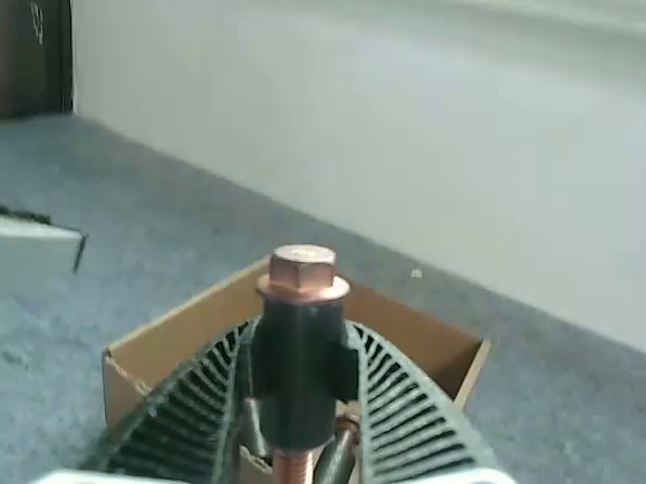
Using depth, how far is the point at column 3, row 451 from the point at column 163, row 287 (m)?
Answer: Around 0.167 metres.
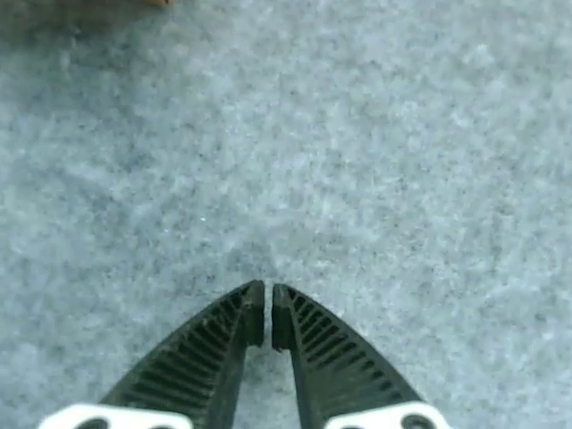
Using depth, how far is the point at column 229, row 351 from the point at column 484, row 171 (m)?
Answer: Around 0.113 metres.
